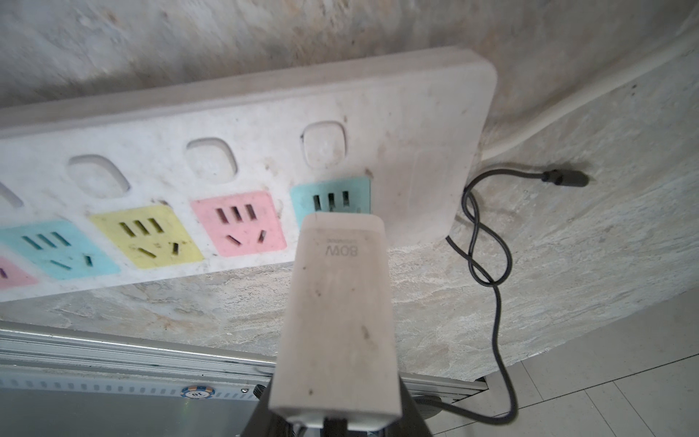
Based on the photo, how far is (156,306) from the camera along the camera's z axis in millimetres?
201

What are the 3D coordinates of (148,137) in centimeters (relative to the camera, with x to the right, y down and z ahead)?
(-6.7, -3.1, 8.6)

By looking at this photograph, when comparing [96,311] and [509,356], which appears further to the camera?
[509,356]

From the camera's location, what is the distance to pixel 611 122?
132 millimetres

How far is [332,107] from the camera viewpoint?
0.08m

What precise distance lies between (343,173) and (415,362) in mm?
336

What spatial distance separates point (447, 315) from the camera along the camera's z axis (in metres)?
0.27

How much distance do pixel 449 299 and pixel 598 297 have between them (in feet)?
0.61

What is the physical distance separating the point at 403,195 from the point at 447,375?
0.41 metres

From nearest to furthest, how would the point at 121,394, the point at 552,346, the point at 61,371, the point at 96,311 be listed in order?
1. the point at 96,311
2. the point at 61,371
3. the point at 121,394
4. the point at 552,346

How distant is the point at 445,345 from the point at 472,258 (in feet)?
0.61

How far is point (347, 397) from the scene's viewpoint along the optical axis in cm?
6.3

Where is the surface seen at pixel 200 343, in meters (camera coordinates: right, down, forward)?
(-0.140, 0.106, 0.250)

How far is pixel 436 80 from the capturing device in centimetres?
8.1

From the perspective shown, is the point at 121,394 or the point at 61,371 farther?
the point at 121,394

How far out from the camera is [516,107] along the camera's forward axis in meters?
0.12

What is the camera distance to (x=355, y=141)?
92mm

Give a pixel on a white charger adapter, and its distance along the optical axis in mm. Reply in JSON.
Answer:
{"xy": [337, 302], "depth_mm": 76}
